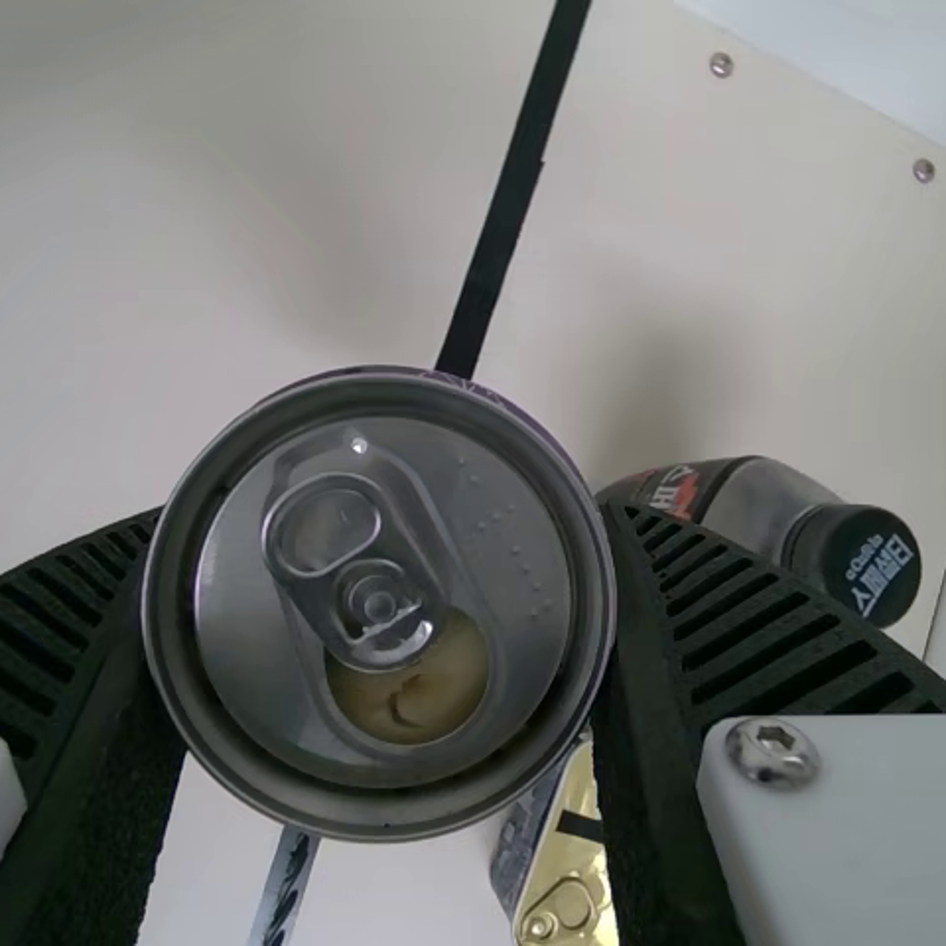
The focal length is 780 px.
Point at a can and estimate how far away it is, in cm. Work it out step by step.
Location: (381, 586)
Opposite edges: (142, 603), (613, 603)
Apparent span = 613 - 142 = 471 px
True span ≈ 5.5 cm
Depth = focal length · true span / apparent span = 780 · 5.5 / 471 = 9.1 cm
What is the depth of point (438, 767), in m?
0.091
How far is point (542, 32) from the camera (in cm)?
39.4
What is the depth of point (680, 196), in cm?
41.1
